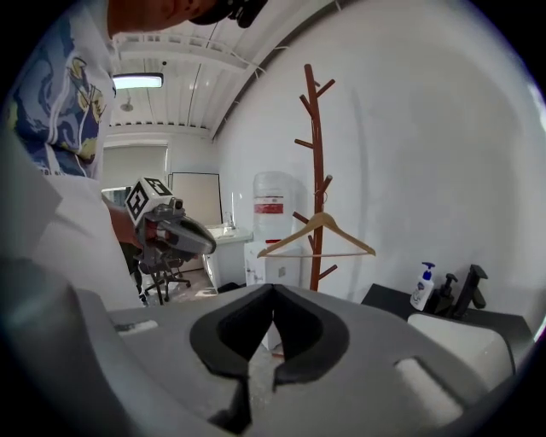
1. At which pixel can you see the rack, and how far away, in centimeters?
<317, 170>, 41 centimeters
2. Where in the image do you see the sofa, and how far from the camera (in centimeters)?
Not found.
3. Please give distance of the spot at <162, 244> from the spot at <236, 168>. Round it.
170 centimeters.
